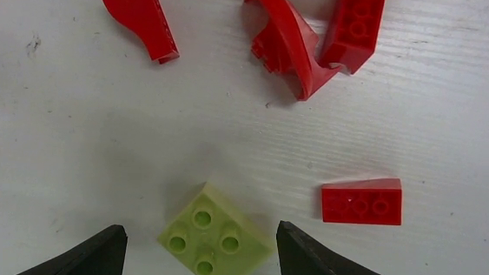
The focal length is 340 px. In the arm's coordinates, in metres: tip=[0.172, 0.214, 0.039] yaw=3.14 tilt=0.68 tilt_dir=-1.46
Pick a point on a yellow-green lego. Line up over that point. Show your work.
Yellow-green lego: pixel (217, 244)
Where the gripper would land: (200, 230)
Offset right in the picture ≈ 0.007 m
Offset up in the picture ≈ -0.006 m
Picture right, in the arm's axes = (cos(yaw), sin(yaw)) = (cos(3.14), sin(3.14)) = (-1.000, 0.002)
Picture up, in the arm's axes = (-sin(yaw), cos(yaw)) = (-0.002, -1.000)
Move = offset right × picture right + offset up × picture up = 0.007 × (-1.000, 0.002) + (-0.006) × (-0.002, -1.000) = (-0.007, 0.006) m
Target = tip + move = (0.172, 0.214) + (-0.007, 0.006) = (0.165, 0.220) m
Length of the move = √((-0.007)² + 0.006²) = 0.009 m
Already lined up (within 0.02 m)? 0.009 < 0.02, so yes
